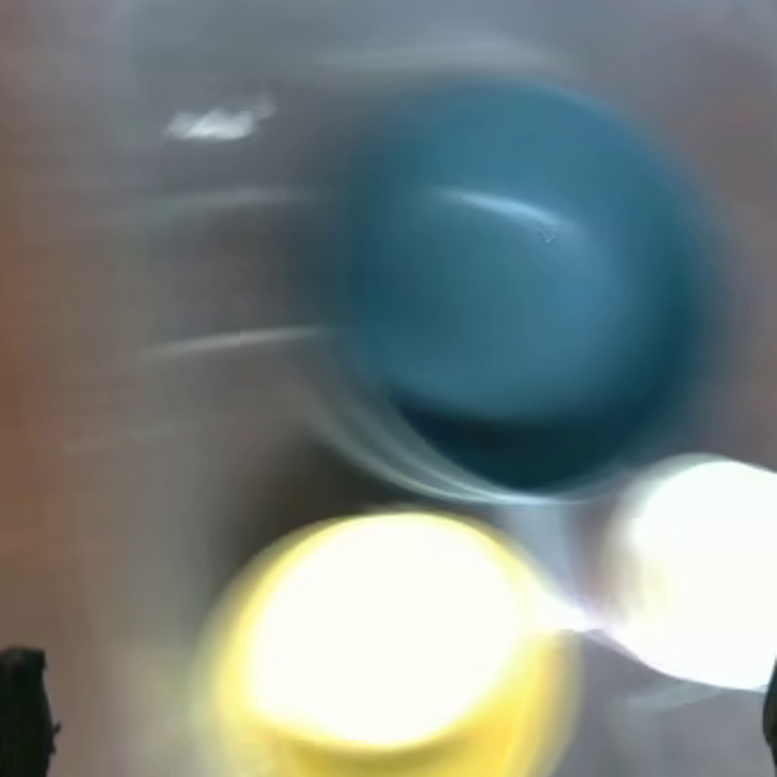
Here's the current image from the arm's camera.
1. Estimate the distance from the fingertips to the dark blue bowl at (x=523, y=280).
11.2 in
